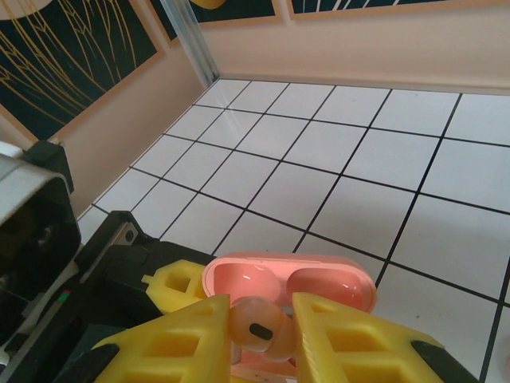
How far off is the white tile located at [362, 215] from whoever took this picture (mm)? 382 millimeters
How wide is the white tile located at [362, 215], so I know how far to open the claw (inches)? 3.6 inches
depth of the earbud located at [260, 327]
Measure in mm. 83 millimeters
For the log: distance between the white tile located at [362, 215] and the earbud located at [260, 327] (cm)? 32.6 centimeters
